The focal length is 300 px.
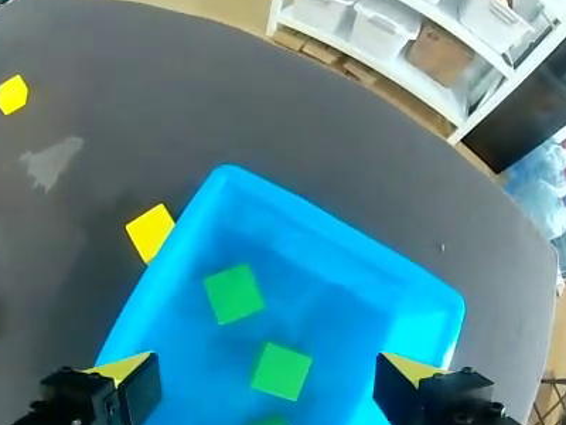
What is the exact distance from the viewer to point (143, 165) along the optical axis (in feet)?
0.748

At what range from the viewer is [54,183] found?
0.208 meters

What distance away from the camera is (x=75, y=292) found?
0.586 ft

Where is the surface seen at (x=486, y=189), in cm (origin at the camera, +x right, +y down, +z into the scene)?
(23.2, -3.5, 28.7)

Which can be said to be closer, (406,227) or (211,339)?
(211,339)

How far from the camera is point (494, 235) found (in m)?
0.264

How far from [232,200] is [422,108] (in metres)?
1.527

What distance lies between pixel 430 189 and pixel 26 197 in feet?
1.254

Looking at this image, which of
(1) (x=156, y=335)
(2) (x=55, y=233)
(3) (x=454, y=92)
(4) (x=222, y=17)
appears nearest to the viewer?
(1) (x=156, y=335)

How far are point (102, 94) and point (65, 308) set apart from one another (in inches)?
8.33

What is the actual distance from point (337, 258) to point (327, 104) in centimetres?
17.7

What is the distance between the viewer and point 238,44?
0.998ft

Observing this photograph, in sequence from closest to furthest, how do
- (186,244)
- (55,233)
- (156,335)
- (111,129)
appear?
(186,244) → (156,335) → (55,233) → (111,129)

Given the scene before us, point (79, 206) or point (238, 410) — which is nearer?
point (238, 410)

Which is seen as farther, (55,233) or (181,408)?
(55,233)

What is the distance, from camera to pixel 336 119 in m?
0.278

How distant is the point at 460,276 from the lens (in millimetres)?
237

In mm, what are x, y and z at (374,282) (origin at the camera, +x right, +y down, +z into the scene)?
(57, 42, 176)

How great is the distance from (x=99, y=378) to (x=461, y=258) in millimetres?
287

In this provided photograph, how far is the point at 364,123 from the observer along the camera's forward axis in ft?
0.929

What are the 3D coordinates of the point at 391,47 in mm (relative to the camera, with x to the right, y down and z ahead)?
(476, -754, 1133)

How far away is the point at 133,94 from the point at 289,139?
0.163 m

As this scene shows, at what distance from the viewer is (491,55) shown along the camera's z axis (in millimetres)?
851
